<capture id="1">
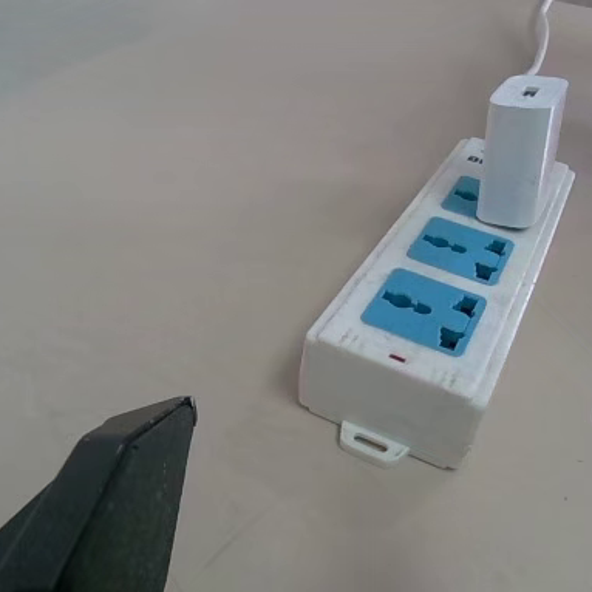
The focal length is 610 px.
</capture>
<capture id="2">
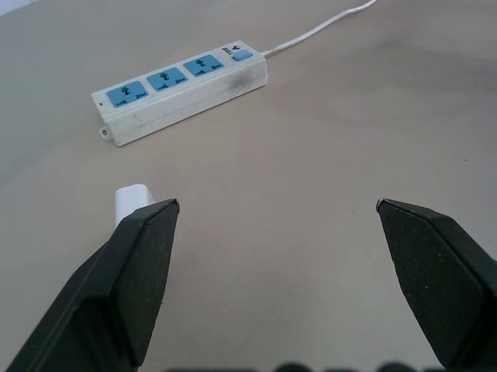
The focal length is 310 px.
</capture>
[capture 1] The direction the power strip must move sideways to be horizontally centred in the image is left.
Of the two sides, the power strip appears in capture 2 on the left.
